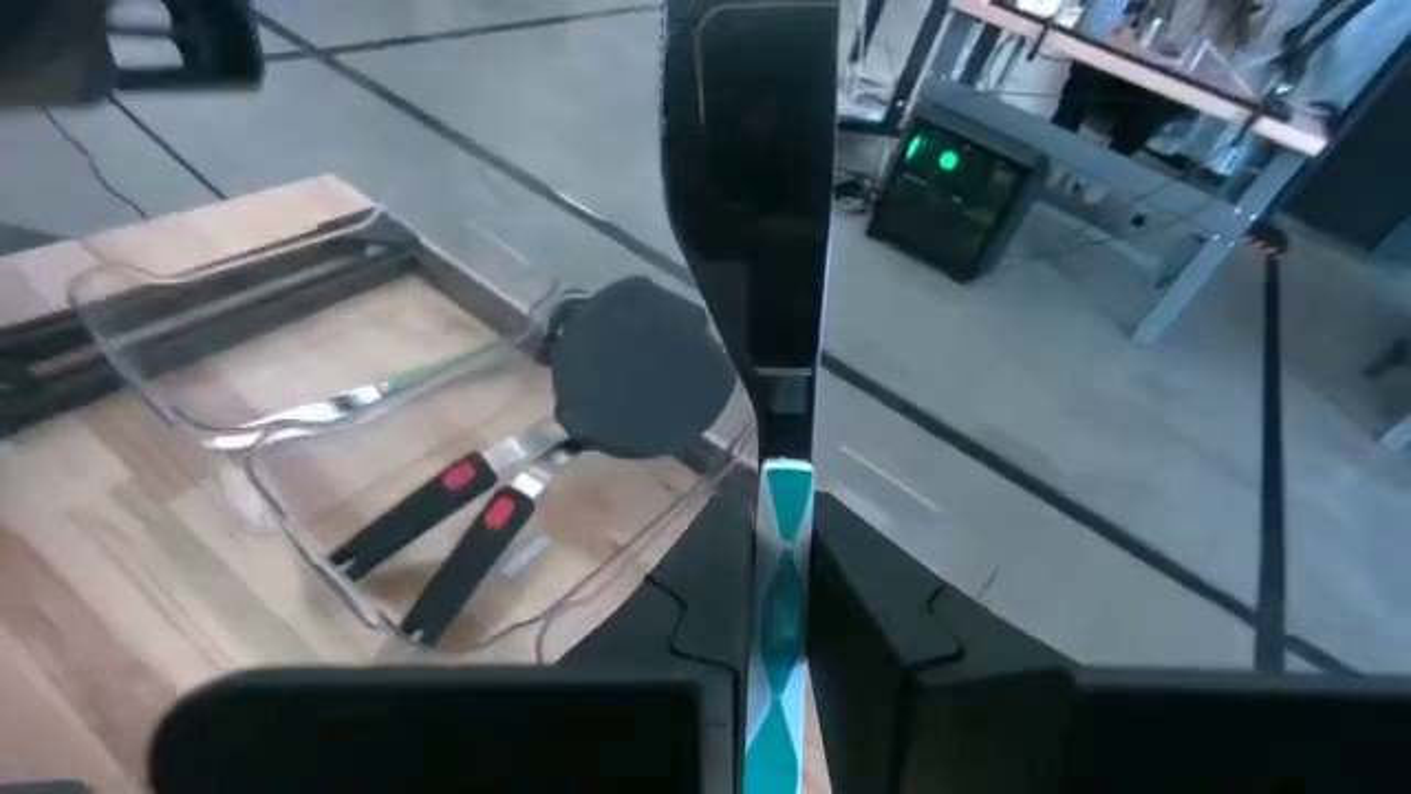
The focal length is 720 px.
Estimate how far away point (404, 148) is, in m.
2.525
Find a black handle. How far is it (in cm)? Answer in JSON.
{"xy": [468, 477], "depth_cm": 42.9}
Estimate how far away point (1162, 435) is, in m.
2.344
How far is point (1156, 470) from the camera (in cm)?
219.7
